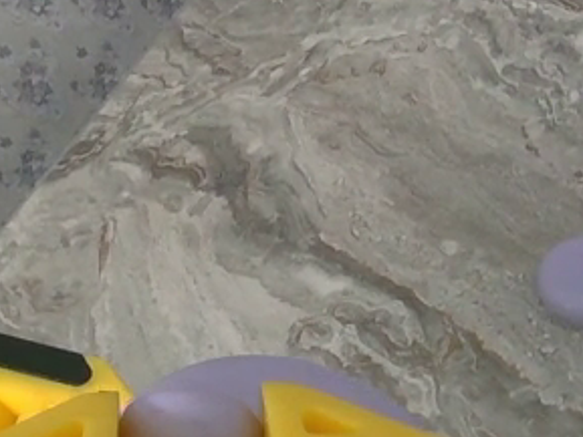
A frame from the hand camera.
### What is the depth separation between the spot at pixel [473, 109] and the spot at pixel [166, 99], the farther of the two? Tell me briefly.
Approximately 0.128m.

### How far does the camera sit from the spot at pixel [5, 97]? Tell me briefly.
That's 0.682m.

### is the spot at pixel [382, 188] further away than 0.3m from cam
yes

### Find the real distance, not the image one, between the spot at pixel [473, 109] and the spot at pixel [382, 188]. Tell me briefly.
Close to 0.081m.

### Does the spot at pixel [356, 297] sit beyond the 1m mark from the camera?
no

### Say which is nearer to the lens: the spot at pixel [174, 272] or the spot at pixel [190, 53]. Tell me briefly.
The nearer one is the spot at pixel [174, 272].

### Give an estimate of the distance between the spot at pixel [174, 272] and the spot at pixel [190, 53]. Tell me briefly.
About 0.226m apart.

